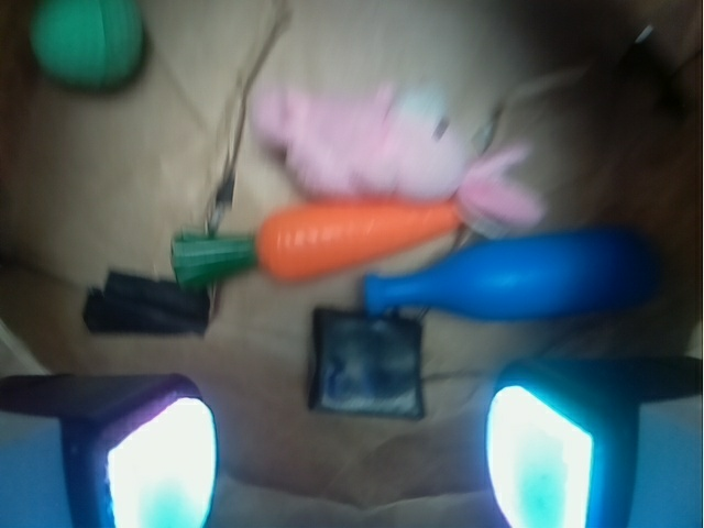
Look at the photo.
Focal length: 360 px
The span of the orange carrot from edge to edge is 2 cm.
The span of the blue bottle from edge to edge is 3 cm.
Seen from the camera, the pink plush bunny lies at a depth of 12 cm.
